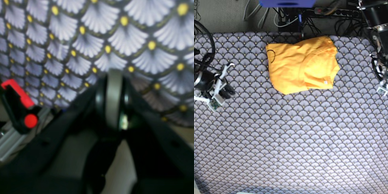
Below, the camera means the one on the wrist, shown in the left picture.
the red-tipped clamp at <18, 102> longest visible dimension (cm) = 9
depth reading for the red-tipped clamp at <18, 102> (cm) = 27
